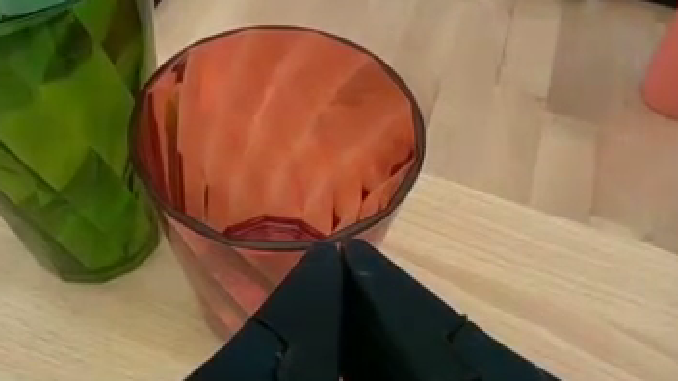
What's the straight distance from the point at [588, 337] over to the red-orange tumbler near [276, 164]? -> They're about 15.9 cm apart.
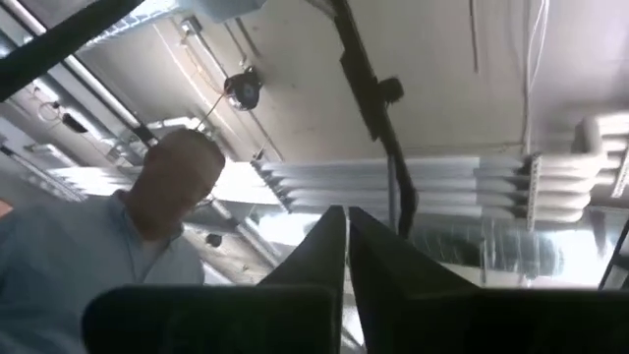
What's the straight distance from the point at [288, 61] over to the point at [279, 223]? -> They're about 178.9 cm apart.
